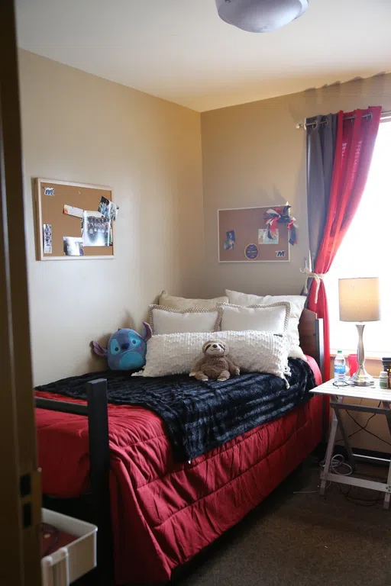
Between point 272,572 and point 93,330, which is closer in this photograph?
point 272,572

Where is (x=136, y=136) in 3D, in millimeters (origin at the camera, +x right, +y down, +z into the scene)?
(-400, -1055, 3742)

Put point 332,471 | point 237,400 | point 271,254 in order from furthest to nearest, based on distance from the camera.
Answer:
point 271,254
point 332,471
point 237,400

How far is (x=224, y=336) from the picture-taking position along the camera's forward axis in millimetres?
3213

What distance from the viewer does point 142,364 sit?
11.2ft

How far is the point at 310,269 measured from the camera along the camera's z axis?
3801 millimetres

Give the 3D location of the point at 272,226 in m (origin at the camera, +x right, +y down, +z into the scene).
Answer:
(0.55, -0.48, 3.97)

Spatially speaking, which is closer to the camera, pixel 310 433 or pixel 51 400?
pixel 51 400

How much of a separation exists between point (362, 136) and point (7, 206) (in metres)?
3.21

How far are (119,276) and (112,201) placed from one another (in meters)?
0.48

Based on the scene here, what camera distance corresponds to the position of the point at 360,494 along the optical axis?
3125 mm

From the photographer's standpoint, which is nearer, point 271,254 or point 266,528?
point 266,528

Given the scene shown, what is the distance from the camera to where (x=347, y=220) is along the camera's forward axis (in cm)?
359

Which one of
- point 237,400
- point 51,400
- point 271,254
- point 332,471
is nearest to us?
point 51,400

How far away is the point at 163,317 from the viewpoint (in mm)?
3643

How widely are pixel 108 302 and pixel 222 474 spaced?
1.44 meters

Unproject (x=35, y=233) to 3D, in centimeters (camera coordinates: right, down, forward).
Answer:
(-88, -33, 304)

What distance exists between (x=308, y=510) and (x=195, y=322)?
1.29 metres

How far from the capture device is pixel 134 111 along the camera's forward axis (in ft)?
12.2

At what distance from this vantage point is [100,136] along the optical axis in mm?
3459

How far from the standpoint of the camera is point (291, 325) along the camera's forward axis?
3535 millimetres

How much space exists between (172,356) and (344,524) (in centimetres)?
124

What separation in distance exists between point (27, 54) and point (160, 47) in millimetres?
719
